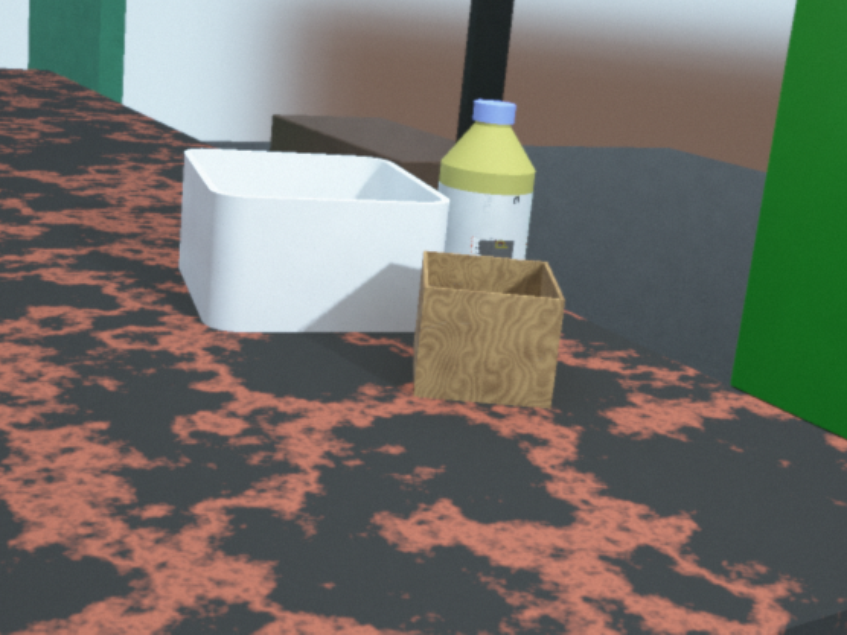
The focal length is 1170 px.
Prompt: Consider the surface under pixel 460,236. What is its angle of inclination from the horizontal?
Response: 90 degrees

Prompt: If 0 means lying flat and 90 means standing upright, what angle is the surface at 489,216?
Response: 90 degrees

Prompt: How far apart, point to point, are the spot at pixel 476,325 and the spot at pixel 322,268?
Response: 0.143 m

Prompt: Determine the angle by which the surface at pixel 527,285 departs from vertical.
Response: 0 degrees

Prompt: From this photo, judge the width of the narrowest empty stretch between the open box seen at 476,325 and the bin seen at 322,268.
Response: 0.034 m

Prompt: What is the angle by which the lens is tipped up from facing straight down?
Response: 74 degrees

